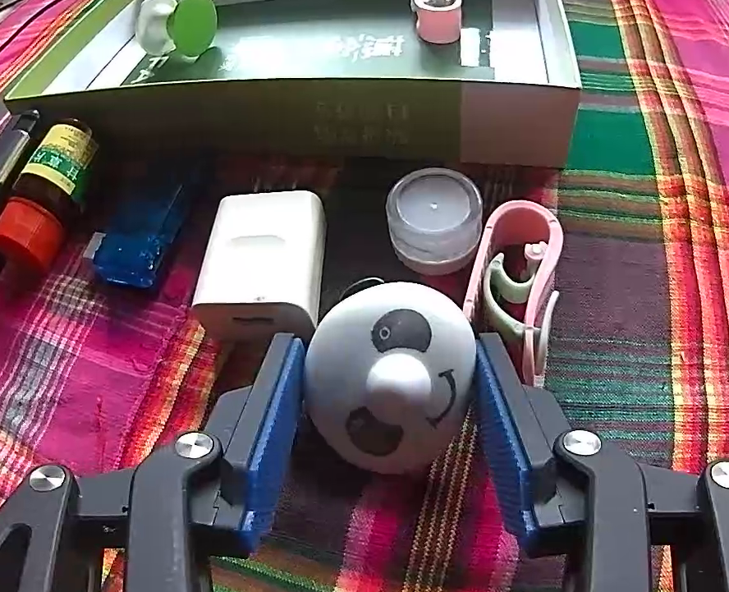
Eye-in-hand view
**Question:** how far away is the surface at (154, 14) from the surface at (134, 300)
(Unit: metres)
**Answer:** 0.155 metres

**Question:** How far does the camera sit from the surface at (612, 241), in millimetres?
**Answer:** 143 millimetres

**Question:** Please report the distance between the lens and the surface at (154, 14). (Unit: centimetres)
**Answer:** 21.1 centimetres

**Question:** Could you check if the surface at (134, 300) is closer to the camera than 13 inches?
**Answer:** yep

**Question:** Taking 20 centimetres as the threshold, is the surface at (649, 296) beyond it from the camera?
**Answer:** nope

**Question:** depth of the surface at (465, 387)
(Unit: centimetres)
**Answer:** 11.0 centimetres

